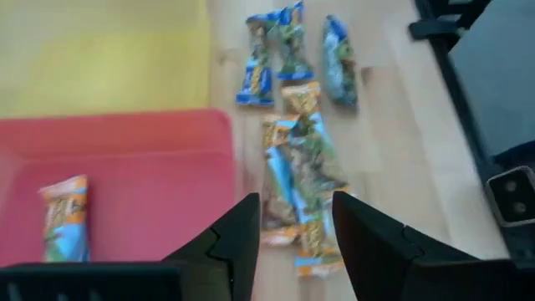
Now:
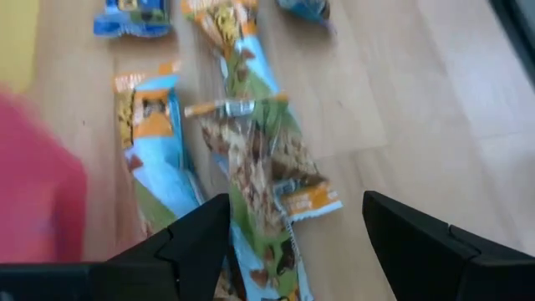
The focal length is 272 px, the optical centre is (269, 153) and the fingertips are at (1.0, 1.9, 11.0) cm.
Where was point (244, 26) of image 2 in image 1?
[313, 106]
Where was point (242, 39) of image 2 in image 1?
[313, 114]
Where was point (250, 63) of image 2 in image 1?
[316, 125]
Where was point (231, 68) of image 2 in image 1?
[305, 126]
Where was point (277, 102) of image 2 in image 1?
[326, 143]
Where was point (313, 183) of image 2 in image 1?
[341, 185]
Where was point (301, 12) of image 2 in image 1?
[342, 100]
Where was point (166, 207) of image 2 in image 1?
[276, 180]
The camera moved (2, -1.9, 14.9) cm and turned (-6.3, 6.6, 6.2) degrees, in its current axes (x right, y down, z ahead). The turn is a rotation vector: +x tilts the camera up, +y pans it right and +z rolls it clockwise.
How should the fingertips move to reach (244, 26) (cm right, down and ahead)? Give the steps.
In image 1: (313, 106)
Lens distortion: small
Without the rotation = (313, 106) rotated by (6.3, -6.6, -6.2) degrees = (275, 72)
Disparity in y = 72 − 26 = 46 px
Pixels from centre = 72 − 153 = -81 px
Depth = (focal length × move down − pixels from centre × move ahead) / disparity = (272 × (-1.9) − (-81) × 14.9) / 46 = (-516.8 − (-1206.9)) / 46 = 690.1 / 46 = 15.0 cm
Right of the camera = (x − centre x) × depth / focal length = (244 − 269) × 15.0 / 272 = -1.4 cm
Down from the camera = (y − centre y) × depth / focal length = (26 − 153) × 15.0 / 272 = -7.0 cm
Offset = (right, down, depth) − fingertips = (-1.4, -7.0, 15.0) − (1.0, 1.9, 11.0) = (-2.4, -8.9, 4.0) cm
If I closed now, would that point be between the fingertips? no
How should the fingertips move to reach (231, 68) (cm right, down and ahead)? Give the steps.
In image 1: (305, 126)
Lens distortion: small
Without the rotation = (305, 126) rotated by (6.3, -6.6, -6.2) degrees = (269, 94)
Disparity in x = 269 − 231 = 38 px
Pixels from centre = 269 − 269 = 0 px
Depth = (focal length × move right − pixels from centre × move ahead) / disparity = (272 × 2 − 0 × 14.9) / 38 = (544 − 0) / 38 = 544 / 38 = 14.3 cm
Right of the camera = (x − centre x) × depth / focal length = (231 − 269) × 14.3 / 272 = -2.0 cm
Down from the camera = (y − centre y) × depth / focal length = (68 − 153) × 14.3 / 272 = -4.5 cm
Offset = (right, down, depth) − fingertips = (-2.0, -4.5, 14.3) − (1.0, 1.9, 11.0) = (-3.0, -6.4, 3.3) cm
If I closed now, would that point be between the fingertips? no
